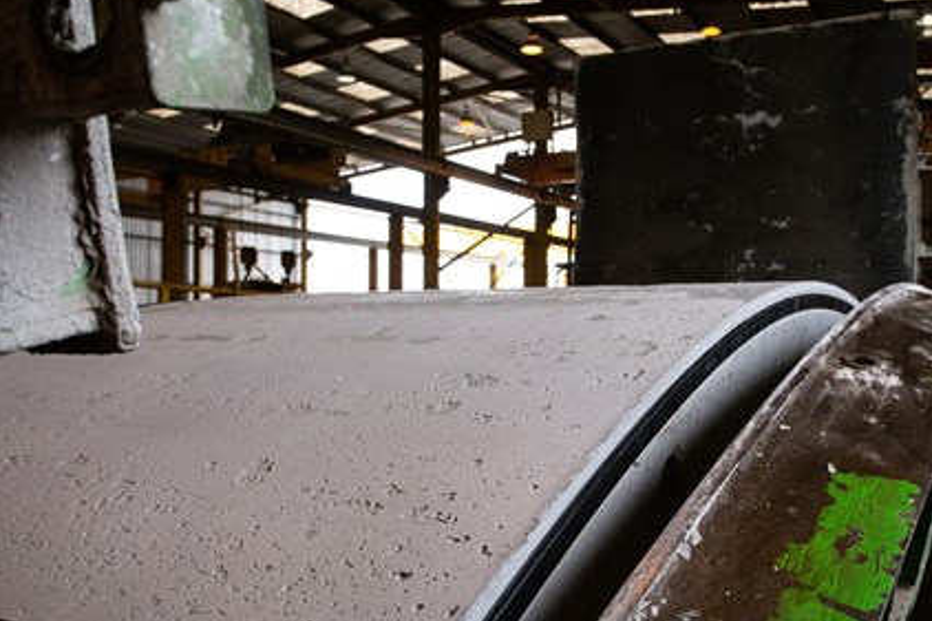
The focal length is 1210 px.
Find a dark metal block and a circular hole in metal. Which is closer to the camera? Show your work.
Dark metal block: at (754, 158), depth ≈ 357.9 cm
Circular hole in metal: at (73, 14), depth ≈ 87.0 cm
Compare the depths: 87.0 < 357.9
Answer: circular hole in metal
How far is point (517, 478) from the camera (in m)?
1.390
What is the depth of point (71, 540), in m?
1.479
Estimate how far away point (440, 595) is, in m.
1.258
